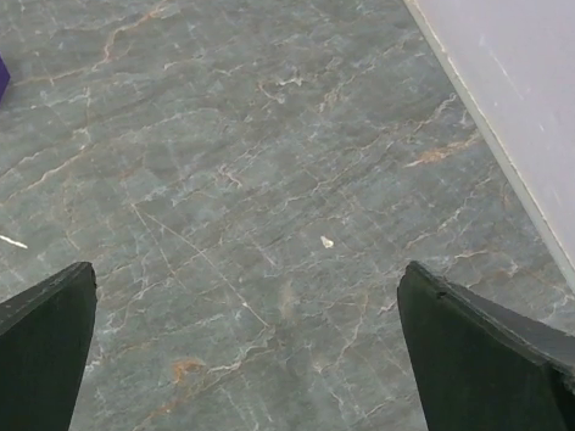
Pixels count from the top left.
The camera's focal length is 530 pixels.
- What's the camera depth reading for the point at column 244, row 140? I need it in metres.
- Looks like 0.398 metres.
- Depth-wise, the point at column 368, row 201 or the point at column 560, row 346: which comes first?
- That would be the point at column 560, row 346.
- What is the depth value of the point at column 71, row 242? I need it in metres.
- It's roughly 0.340 metres from the lens.
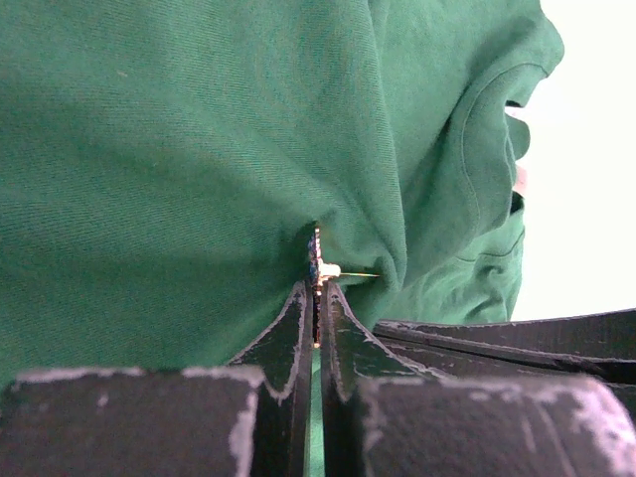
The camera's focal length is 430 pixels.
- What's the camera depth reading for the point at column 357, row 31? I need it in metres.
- Looks like 0.143 metres.
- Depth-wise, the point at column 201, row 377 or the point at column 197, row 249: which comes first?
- That would be the point at column 201, row 377.
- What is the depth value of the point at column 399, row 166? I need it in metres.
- It's roughly 0.199 metres from the lens.
